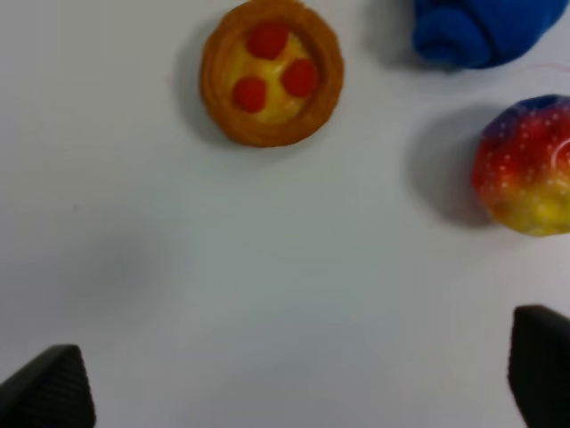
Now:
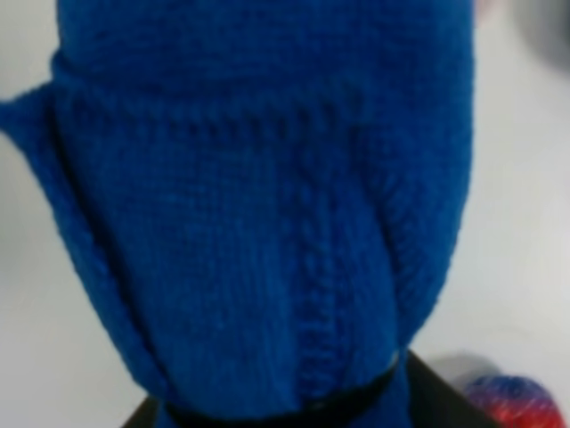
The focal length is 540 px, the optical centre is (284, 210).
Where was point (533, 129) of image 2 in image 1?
out of view
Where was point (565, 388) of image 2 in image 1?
out of view
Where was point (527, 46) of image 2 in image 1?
out of view
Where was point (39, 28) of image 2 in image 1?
out of view
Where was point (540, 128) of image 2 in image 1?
out of view
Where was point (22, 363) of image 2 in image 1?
out of view
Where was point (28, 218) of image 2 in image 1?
out of view
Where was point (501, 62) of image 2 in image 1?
out of view
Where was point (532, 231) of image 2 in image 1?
out of view
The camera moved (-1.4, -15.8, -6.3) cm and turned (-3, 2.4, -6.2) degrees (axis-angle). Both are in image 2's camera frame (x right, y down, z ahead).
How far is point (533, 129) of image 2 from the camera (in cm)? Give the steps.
In image 1: out of view, so can't triangulate
Depth by eye ~ 35.9 cm
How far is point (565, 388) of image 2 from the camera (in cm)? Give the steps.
In image 1: out of view, so can't triangulate
Depth by eye ~ 37.2 cm
